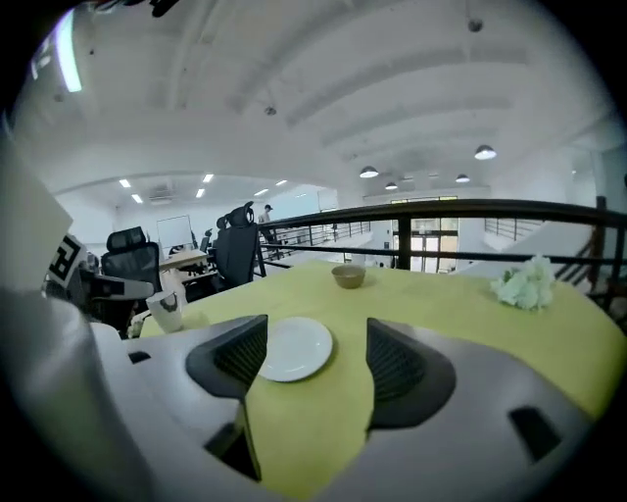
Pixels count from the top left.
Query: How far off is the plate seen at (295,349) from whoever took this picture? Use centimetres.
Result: 22.7cm
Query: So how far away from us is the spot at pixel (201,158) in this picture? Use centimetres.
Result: 202.8cm
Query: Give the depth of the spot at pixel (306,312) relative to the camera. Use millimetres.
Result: 339mm
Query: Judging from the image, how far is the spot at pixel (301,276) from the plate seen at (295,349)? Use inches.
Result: 14.8in
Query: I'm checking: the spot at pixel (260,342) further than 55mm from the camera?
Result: yes
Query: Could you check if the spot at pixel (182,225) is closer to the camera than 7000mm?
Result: yes
